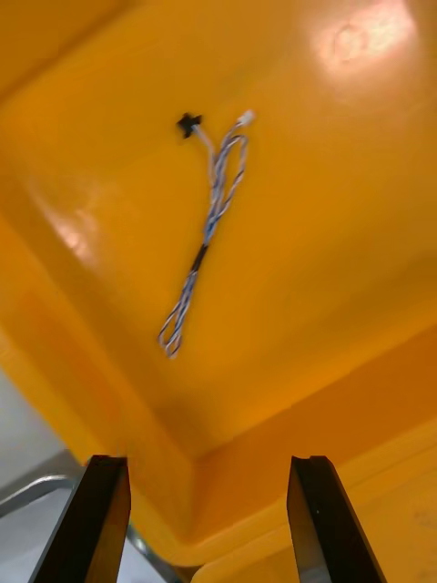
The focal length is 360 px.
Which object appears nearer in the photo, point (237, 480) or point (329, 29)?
point (329, 29)

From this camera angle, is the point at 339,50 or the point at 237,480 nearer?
the point at 339,50

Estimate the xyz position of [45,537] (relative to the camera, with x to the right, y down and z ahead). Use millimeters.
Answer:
(-129, 193, 279)

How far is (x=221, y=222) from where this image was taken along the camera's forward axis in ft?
0.739

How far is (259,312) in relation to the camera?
0.240 m

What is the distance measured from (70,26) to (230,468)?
28.1 cm

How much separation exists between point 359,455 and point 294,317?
0.292 feet

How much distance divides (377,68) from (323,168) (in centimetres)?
6.2

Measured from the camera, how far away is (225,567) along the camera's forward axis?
0.210 m

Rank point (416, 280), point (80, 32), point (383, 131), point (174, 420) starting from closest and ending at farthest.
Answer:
point (80, 32)
point (383, 131)
point (416, 280)
point (174, 420)

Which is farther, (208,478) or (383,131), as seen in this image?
(208,478)

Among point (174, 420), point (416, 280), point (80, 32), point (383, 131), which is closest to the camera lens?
point (80, 32)

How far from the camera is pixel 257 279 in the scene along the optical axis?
234 millimetres

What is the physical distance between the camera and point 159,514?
0.661ft

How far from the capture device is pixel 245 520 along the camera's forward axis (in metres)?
0.203

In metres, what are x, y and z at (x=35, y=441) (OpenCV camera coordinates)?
(-0.129, 0.111, 0.263)

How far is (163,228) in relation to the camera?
226 millimetres

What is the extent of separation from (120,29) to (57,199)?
0.102 metres

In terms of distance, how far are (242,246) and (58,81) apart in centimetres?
14.4

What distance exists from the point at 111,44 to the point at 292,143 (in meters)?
0.117

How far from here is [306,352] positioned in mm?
248

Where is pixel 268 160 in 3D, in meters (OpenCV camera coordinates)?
(0.035, -0.079, 0.217)

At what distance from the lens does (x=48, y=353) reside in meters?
0.192
